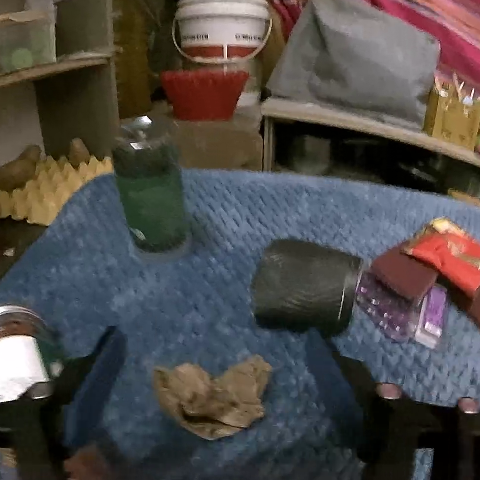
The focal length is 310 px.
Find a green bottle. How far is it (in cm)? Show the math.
Pixel: (154, 196)
Edges: (118, 192), (181, 178)
Size in pixels = sqrt((181 - 118)^2 + (192 - 178)^2) = 65 px
Physical size ≈ 5.2 cm
Depth = focal length * physical size / size in pixels = 310 * 5.2 / 65 = 24.8 cm
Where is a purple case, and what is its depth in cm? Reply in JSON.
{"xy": [432, 311], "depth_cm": 21.0}
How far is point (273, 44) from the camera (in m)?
0.80
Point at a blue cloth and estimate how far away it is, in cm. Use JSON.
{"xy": [213, 260], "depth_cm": 28.5}
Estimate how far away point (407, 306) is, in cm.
21.8
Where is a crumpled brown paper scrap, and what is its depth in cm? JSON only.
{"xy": [213, 400], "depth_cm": 14.9}
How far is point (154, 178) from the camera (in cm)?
22.0
